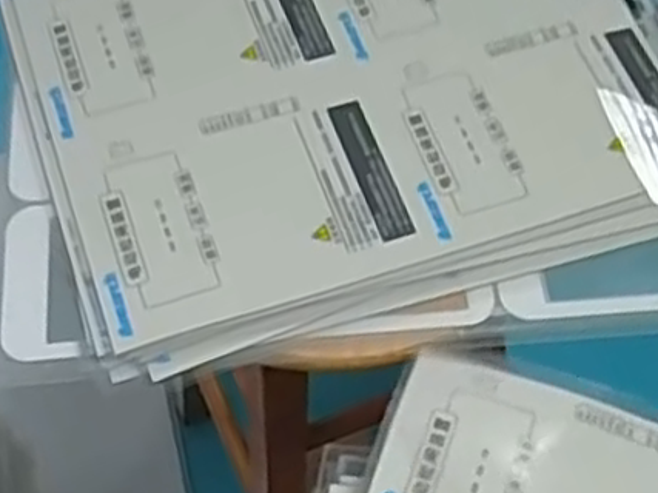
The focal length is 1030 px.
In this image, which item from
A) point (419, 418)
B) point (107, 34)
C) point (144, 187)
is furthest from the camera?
point (107, 34)

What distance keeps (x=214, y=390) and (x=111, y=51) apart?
0.400 meters

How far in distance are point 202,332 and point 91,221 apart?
9.6 cm

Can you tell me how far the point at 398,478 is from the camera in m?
0.476

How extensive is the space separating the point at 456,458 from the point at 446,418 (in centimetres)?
2.2

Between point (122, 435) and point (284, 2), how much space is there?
638mm

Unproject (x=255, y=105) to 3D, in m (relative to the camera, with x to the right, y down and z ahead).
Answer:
(-0.044, -0.084, 0.631)

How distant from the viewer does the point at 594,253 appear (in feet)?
1.915

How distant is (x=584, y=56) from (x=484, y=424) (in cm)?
26.8

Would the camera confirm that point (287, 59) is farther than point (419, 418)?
Yes

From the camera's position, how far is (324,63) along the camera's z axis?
25.53 inches

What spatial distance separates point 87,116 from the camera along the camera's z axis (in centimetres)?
62.6

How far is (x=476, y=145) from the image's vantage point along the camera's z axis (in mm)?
616

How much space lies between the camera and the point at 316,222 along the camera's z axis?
58.8cm

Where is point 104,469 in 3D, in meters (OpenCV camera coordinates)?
(-0.253, 0.250, 1.141)

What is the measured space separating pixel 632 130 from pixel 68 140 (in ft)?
1.094

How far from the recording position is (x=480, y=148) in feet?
2.017

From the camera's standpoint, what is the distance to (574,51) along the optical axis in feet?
2.138

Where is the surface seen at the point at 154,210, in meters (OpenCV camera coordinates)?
(-0.099, -0.020, 0.591)

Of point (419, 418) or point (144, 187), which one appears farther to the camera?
point (144, 187)

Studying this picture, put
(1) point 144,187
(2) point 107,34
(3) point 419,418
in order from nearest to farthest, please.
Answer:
(3) point 419,418 < (1) point 144,187 < (2) point 107,34

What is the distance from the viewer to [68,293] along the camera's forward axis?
57.0cm
